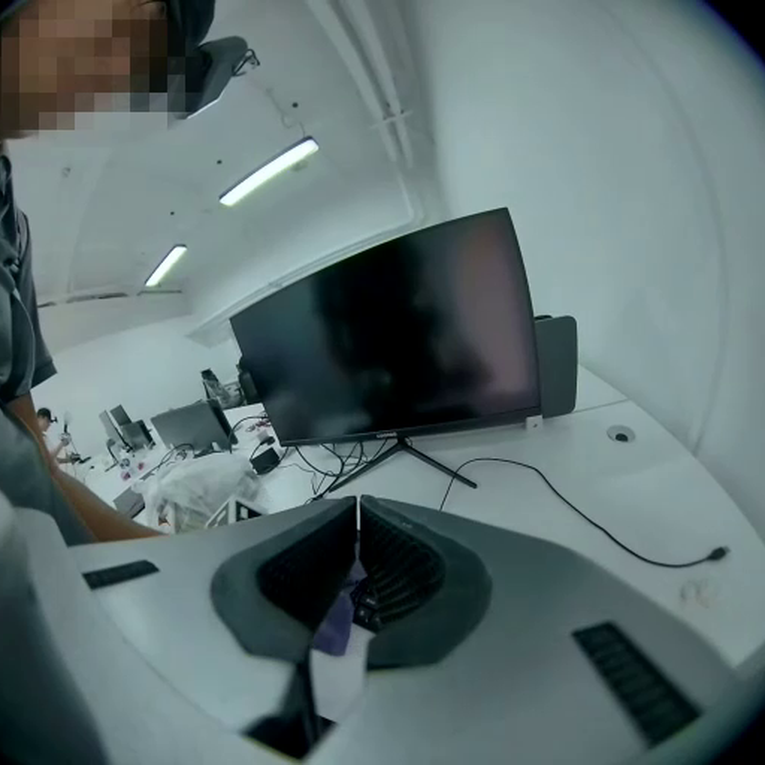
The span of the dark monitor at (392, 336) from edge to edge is 35.4 centimeters.
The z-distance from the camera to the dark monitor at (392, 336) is 39.5 centimeters.
